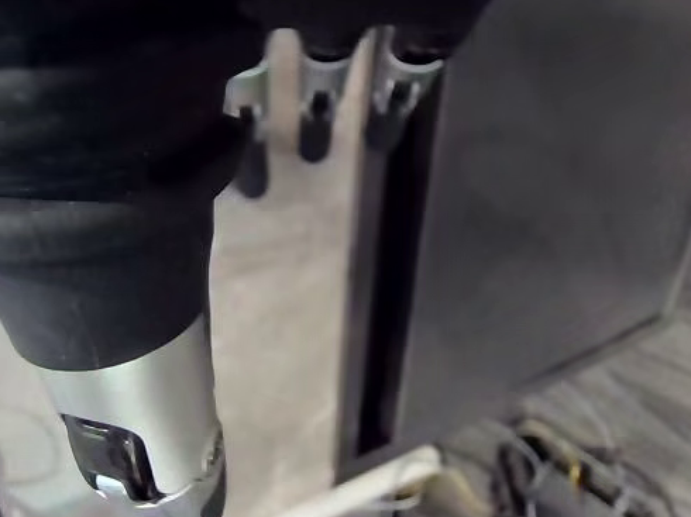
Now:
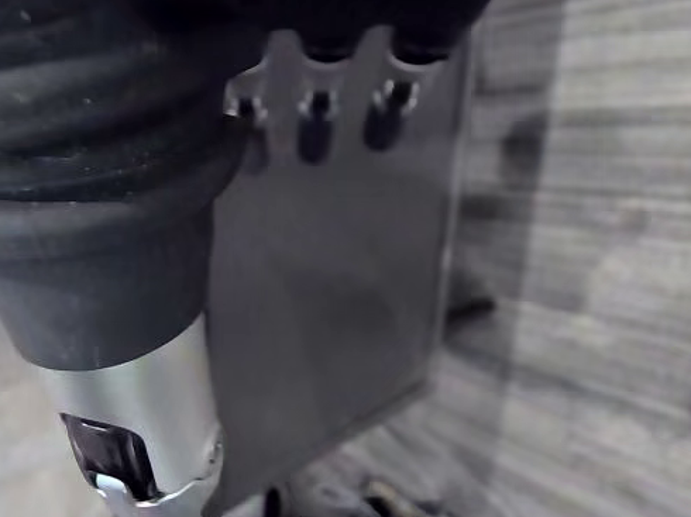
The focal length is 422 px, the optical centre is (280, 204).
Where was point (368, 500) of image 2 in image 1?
[524, 438]
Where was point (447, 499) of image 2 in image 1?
[626, 448]
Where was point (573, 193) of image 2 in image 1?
out of view
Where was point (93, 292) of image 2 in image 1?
on the gripper
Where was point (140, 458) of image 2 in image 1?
on the gripper
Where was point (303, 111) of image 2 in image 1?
on the gripper
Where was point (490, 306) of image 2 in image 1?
out of view
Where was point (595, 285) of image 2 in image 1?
out of view
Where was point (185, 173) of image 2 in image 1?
on the gripper
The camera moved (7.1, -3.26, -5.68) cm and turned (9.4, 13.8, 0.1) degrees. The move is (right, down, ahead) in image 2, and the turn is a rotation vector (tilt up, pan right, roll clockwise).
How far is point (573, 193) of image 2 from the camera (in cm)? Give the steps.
Same point in image 1: out of view, so can't triangulate
Estimated depth ≈ 51.3 cm
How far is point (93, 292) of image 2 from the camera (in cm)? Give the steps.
Same point in image 1: it moves with the camera, so can't triangulate
Estimated depth ≈ 6.2 cm
